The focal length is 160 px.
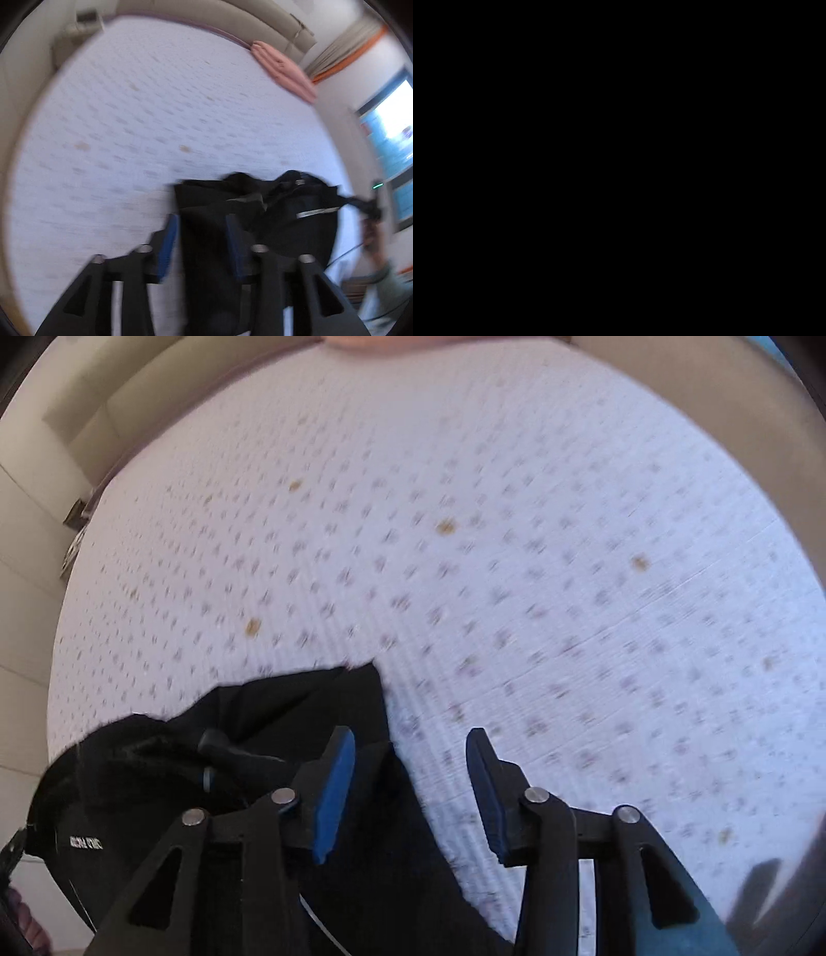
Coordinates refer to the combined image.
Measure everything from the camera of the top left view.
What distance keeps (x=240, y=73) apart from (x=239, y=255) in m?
0.821

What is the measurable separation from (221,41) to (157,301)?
136.5 centimetres

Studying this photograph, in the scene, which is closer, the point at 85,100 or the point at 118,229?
the point at 118,229

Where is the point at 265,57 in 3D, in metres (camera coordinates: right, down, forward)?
(0.475, -0.910, 0.905)

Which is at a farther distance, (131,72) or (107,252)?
(131,72)

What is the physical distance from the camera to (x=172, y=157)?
12.42 inches

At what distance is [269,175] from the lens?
42.1 cm

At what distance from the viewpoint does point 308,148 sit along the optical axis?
25.35 inches

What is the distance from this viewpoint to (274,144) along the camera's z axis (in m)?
0.501

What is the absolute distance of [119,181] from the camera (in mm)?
250

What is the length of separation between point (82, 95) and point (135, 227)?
0.340m

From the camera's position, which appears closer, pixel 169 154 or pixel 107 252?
pixel 107 252

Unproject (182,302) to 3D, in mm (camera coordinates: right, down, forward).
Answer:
(-36, 216, 209)

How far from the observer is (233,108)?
0.483m

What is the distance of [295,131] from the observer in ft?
2.138

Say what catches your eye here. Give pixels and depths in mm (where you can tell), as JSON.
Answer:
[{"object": "floral bed quilt", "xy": [129, 116], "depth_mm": 308}, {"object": "beige headboard", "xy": [206, 23]}, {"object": "nightstand", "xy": [69, 44]}, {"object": "black jacket", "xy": [258, 211]}, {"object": "window", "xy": [392, 137]}, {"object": "folded pink blanket", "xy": [281, 69], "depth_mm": 834}]

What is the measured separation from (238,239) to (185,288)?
212mm

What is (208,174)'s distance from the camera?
33.7cm
